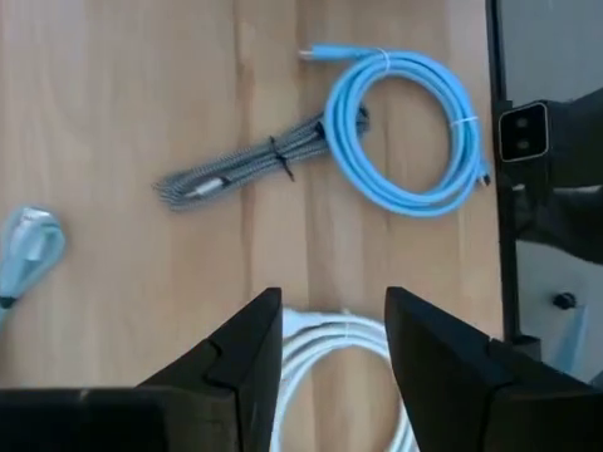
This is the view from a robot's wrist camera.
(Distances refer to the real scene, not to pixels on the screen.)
> Can you estimate how far the point at (x=189, y=25) is from the point at (x=400, y=73)?
6.3 in
> Judge whether the point at (x=338, y=172) lies more than 30 in away from the camera.
no
> How far away from the viewer does the point at (x=220, y=88) sit?
11.2 in
> From this vantage point, how far off is the point at (x=189, y=25)?
11.0 in
> Which is at a greater distance from the camera, the point at (x=383, y=404) or the point at (x=101, y=147)?
the point at (x=383, y=404)
> From the camera's point of view, is the point at (x=400, y=73) more than 30 in away?
no
> So how far away from us is the point at (x=18, y=215) in this picture?
9.0 in
